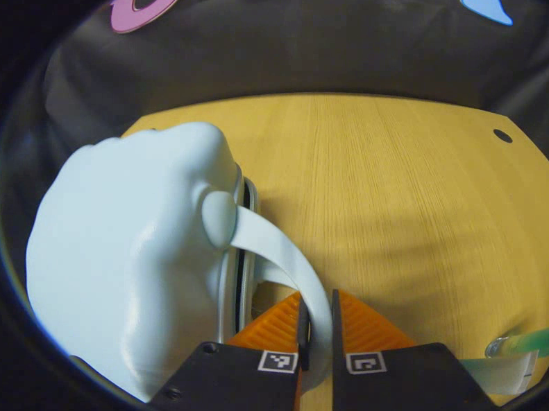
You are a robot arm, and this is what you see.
Which lies at a shorter distance from the camera: the surface at (486, 109) or the wooden table seen at (407, 191)? the wooden table seen at (407, 191)
Is the surface at (454, 222) more in the foreground than the surface at (304, 56)? yes
Taking the surface at (485, 135) as the closer one, how much farther is the surface at (152, 111)? 0.244 m
